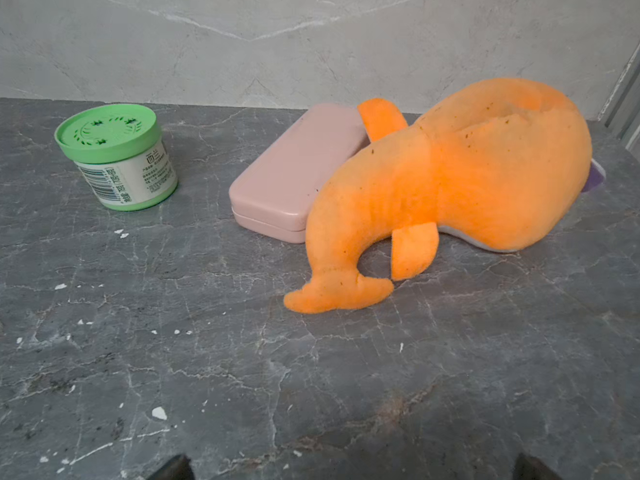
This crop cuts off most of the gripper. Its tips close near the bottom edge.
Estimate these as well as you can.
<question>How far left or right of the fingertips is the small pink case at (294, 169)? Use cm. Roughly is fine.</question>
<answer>5 centimetres to the left</answer>
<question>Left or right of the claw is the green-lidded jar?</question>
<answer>left</answer>
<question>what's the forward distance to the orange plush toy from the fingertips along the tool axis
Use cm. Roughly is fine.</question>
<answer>approx. 13 centimetres</answer>
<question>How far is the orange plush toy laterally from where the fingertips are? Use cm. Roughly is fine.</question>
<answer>6 centimetres to the right</answer>
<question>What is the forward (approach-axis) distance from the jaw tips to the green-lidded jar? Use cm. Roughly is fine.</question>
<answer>approx. 18 centimetres</answer>
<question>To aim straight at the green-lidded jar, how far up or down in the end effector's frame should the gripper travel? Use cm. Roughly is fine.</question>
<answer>6 centimetres up</answer>
